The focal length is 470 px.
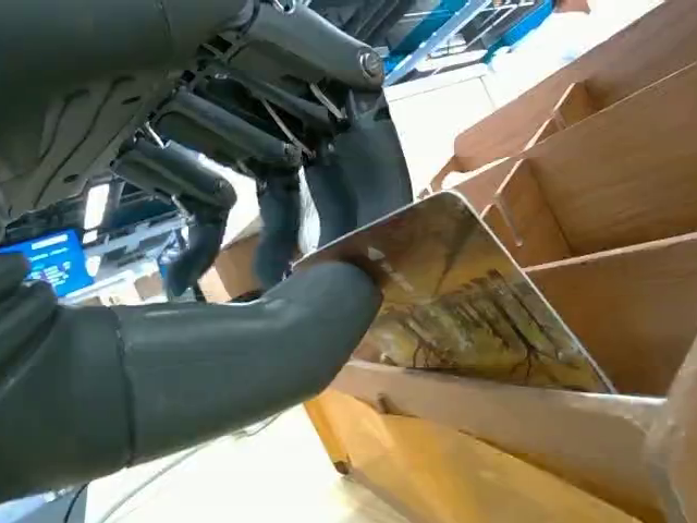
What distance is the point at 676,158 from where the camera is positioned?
165 millimetres

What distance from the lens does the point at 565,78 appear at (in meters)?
0.24

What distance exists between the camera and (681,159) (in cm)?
16.4

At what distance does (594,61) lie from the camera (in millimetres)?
223

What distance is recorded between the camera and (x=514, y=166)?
8.14 inches

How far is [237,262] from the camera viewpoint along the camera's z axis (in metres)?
1.16

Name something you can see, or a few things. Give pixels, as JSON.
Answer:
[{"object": "card", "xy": [478, 300]}, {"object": "box", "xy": [646, 163]}]

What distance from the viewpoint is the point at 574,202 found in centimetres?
19.8

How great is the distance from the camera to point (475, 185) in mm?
227
